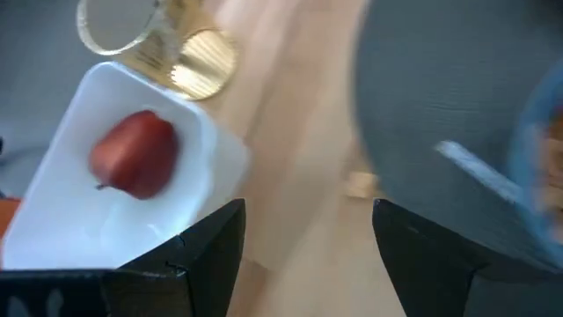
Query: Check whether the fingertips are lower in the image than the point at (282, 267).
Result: No.
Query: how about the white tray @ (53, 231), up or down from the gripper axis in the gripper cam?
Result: Down.
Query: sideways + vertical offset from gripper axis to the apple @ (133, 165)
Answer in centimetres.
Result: Left by 13.4 cm, then down by 2.7 cm.
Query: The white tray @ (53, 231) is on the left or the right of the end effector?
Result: Left.
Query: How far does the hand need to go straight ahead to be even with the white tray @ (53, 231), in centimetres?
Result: Approximately 12.8 cm.
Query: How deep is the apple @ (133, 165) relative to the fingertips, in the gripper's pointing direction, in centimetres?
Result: Approximately 12.1 cm.
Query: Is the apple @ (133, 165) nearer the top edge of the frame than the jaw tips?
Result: Yes.
